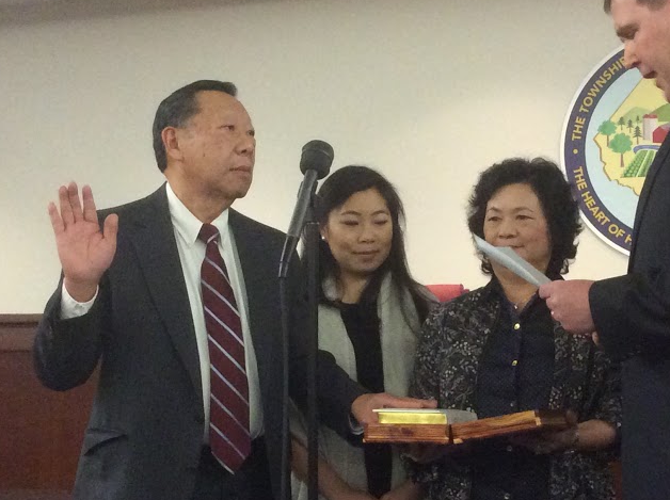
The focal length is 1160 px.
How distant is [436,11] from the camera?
7.36m

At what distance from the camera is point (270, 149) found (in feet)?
25.1

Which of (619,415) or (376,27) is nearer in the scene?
(619,415)

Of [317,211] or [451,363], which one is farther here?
[317,211]

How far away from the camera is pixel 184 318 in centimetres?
207

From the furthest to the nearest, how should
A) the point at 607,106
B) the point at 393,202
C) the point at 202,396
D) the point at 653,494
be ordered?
the point at 607,106, the point at 393,202, the point at 202,396, the point at 653,494

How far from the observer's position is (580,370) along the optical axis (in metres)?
2.20

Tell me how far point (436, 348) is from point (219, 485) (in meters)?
0.54

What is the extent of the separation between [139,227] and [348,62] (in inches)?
219

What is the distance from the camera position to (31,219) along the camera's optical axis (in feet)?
27.0

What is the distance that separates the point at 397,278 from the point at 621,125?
4579mm

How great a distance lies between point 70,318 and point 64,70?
6.57 meters

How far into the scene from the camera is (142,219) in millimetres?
2147

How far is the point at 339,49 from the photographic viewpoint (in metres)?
7.58

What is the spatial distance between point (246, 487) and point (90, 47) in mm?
6532

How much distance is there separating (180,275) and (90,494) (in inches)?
16.3

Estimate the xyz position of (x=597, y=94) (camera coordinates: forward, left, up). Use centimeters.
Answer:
(691, -157, 93)

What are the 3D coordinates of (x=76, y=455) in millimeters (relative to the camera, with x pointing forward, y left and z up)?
(4152, 915, -730)

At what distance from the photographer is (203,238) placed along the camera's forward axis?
2180 millimetres

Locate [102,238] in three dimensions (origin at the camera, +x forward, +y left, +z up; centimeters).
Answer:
(197, 39, 2)

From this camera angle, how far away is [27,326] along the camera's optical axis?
4.26m

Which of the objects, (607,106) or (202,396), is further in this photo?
(607,106)

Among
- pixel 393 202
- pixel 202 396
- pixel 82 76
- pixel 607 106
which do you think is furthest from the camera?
pixel 82 76
